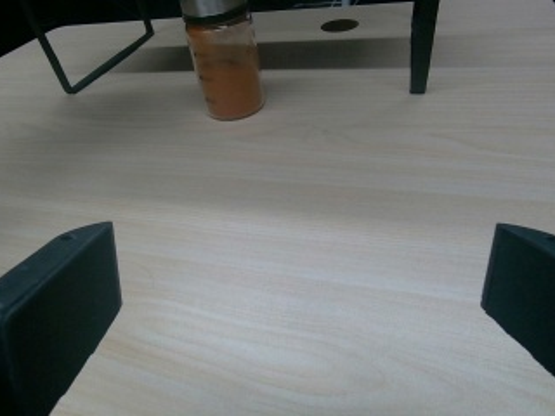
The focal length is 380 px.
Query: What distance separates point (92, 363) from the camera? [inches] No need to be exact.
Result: 8 inches
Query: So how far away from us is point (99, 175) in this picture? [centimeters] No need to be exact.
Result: 34 centimeters
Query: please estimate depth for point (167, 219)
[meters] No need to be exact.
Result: 0.29 meters
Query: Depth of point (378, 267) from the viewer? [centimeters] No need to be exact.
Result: 23 centimeters
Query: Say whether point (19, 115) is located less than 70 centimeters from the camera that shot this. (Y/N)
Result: Y
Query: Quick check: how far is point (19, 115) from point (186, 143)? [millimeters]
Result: 258 millimeters
